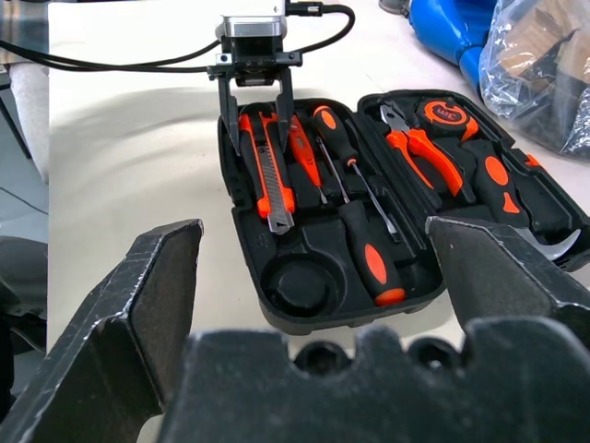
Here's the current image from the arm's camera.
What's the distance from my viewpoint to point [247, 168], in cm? About 30.4 centimeters.
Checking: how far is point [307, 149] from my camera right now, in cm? I'd estimate 33.9 centimeters.
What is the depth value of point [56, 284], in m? Looks like 0.248 meters.
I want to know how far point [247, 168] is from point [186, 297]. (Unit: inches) Close to 9.1 inches.
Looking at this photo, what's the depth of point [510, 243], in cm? Approximately 6.9 centimeters.
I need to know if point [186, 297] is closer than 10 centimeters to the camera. Yes
